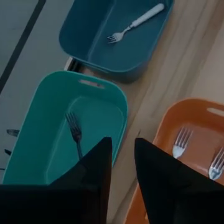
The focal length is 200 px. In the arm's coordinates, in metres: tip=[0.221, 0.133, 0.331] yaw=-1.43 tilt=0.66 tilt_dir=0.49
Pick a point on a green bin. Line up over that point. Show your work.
Green bin: pixel (42, 124)
Going straight down, the gripper lands at: (155, 163)
Offset right in the picture: about -0.227 m
Offset up in the picture: about 0.081 m
Picture right, in the arm's axes = (cos(yaw), sin(yaw)) = (cos(-1.43), sin(-1.43)) = (0.140, -0.990)
Picture up, in the arm's axes = (-sin(yaw), cos(yaw)) = (0.990, 0.140)
Move = offset right * picture right + offset up * picture up = -0.227 * (0.140, -0.990) + 0.081 * (0.990, 0.140) = (0.048, 0.236) m
Target = tip + move = (0.221, 0.133) + (0.048, 0.236) = (0.269, 0.369) m
Length of the move = sqrt(0.048^2 + 0.236^2) = 0.241 m
Lined up already (within 0.02 m)? 0.241 >= 0.02, so no
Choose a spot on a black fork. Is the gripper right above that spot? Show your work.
Black fork: pixel (75, 130)
Going straight down, the gripper lands at: (155, 163)
Offset right in the picture: about -0.182 m
Offset up in the picture: about 0.077 m
Picture right, in the arm's axes = (cos(yaw), sin(yaw)) = (cos(-1.43), sin(-1.43)) = (0.140, -0.990)
Picture up, in the arm's axes = (-sin(yaw), cos(yaw)) = (0.990, 0.140)
Move = offset right * picture right + offset up * picture up = -0.182 * (0.140, -0.990) + 0.077 * (0.990, 0.140) = (0.051, 0.191) m
Target = tip + move = (0.221, 0.133) + (0.051, 0.191) = (0.272, 0.324) m
Length of the move = sqrt(0.051^2 + 0.191^2) = 0.198 m
Lined up (within 0.02 m)? 0.198 >= 0.02, so no
